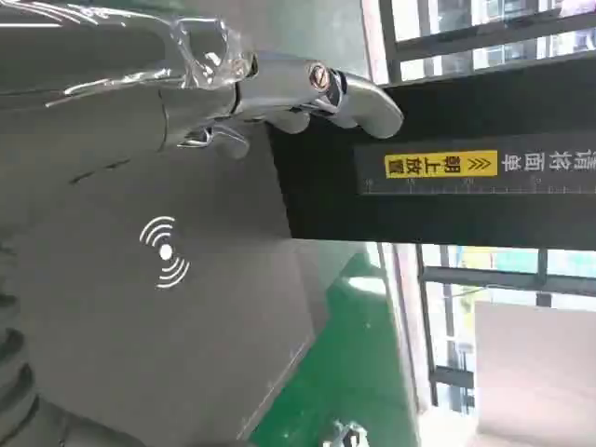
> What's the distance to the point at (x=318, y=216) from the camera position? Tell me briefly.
Around 17.1 inches.
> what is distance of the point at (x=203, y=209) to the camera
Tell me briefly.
Close to 13.8 inches.
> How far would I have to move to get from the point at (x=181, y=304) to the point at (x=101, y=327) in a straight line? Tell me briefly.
I get 2.9 inches.
